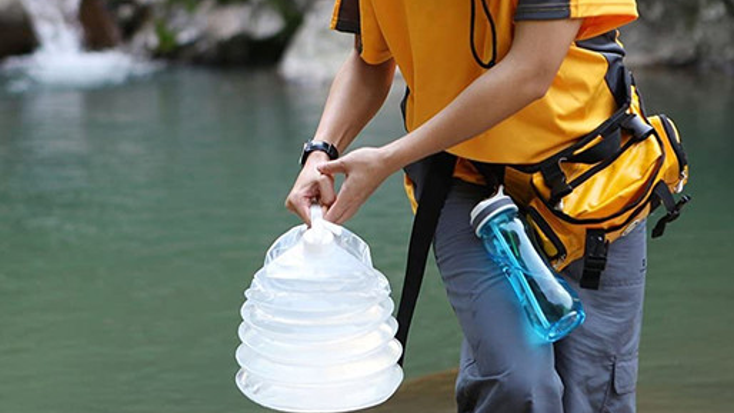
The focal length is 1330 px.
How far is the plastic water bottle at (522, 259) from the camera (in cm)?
251.2
